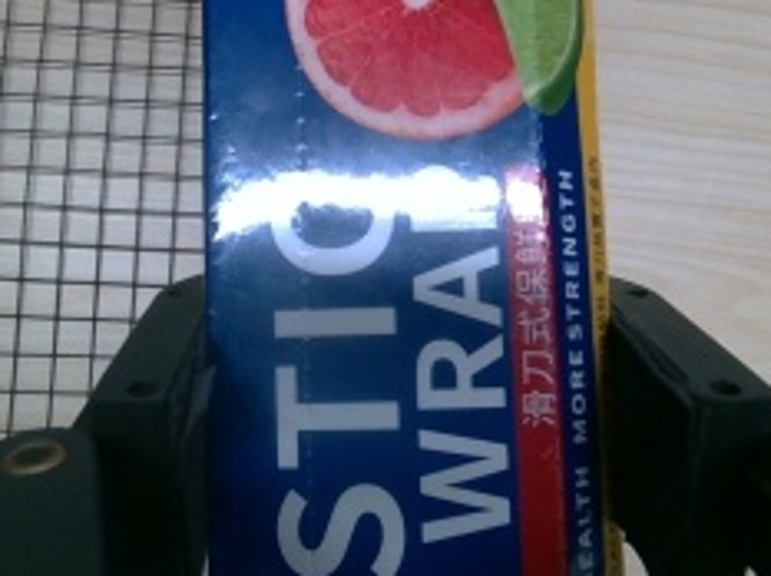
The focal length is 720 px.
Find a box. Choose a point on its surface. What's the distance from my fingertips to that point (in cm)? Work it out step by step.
Where the fingertips would meet: pixel (392, 329), depth ~ 11.4 cm
Box: pixel (415, 547), depth ~ 7.4 cm
Forward = object depth - fingertip depth = 7.4 - 11.4 = -4.0 cm
Right of the fingertips ~ -0.1 cm
Down from the fingertips ~ 2.0 cm
Distance = sqrt(forward**2 + right**2 + down**2) = sqrt((-4.0)**2 + (-0.1)**2 + 2.0**2) = 4.5 cm
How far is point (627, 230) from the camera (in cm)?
27.2
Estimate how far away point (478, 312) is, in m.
0.076
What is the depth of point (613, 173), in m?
0.273
